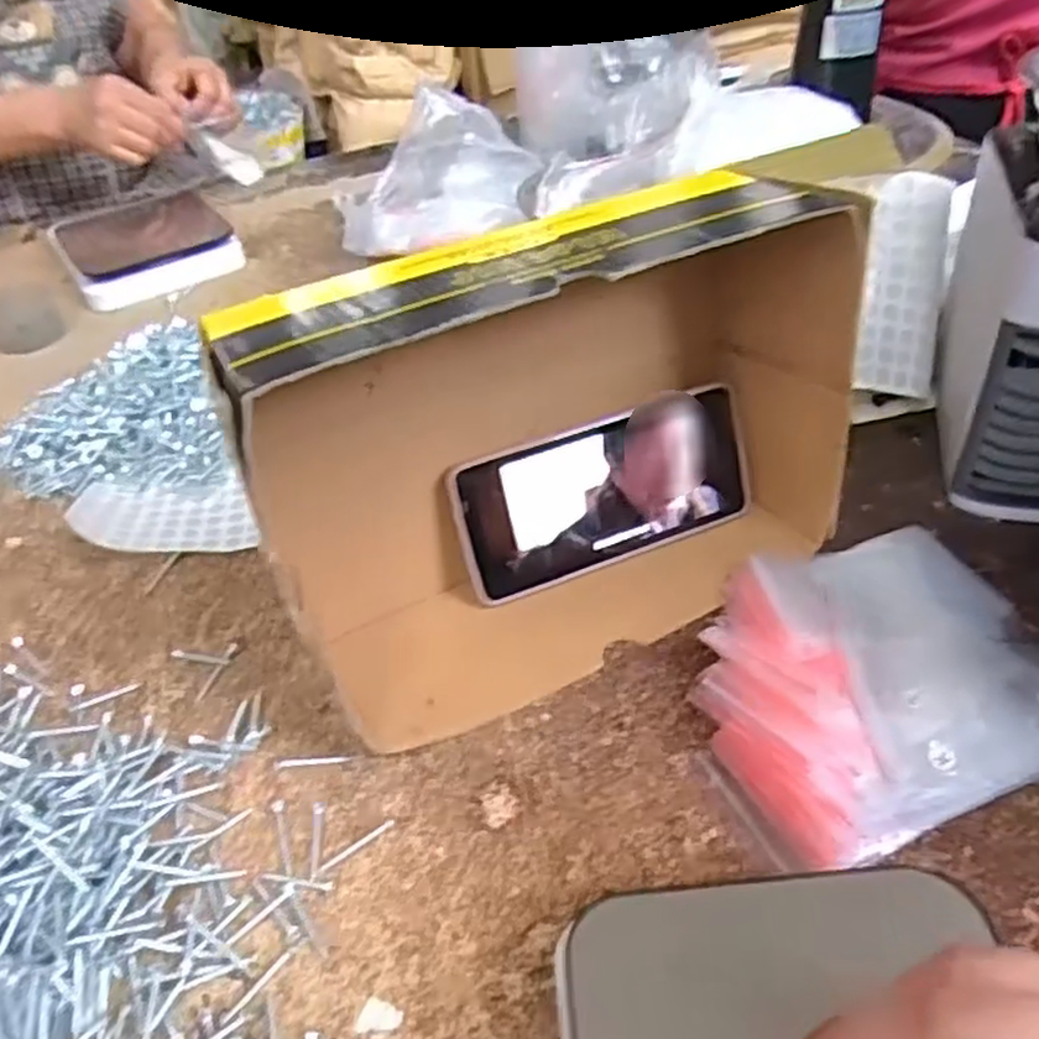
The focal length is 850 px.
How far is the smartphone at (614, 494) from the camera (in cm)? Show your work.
Opposite edges: (460, 542), (739, 442)
Physical span across the view ≈ 15.8 cm
Span in pixels = √((739 - 460)² + (542 - 442)²) = 296 px
Depth = focal length × physical span / span in pixels = 850 × 15.8 / 296 = 45.4 cm
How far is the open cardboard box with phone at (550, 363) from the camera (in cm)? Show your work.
Opposite edges: (231, 433), (865, 259)
Physical span across the view ≈ 30.9 cm
Span in pixels = √((865 - 231)² + (433 - 259)²) = 657 px
Depth = focal length × physical span / span in pixels = 850 × 30.9 / 657 = 40.0 cm
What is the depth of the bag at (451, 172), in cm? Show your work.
Opposite edges: (337, 202), (520, 202)
Physical span across the view ≈ 17.3 cm
Span in pixels = 520 - 337 = 183 px
Depth = focal length × physical span / span in pixels = 850 × 17.3 / 183 = 80.4 cm
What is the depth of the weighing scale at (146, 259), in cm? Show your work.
Opposite edges: (70, 276), (232, 228)
Physical span across the view ≈ 16.6 cm
Span in pixels = √((232 - 70)² + (276 - 228)²) = 169 px
Depth = focal length × physical span / span in pixels = 850 × 16.6 / 169 = 83.5 cm
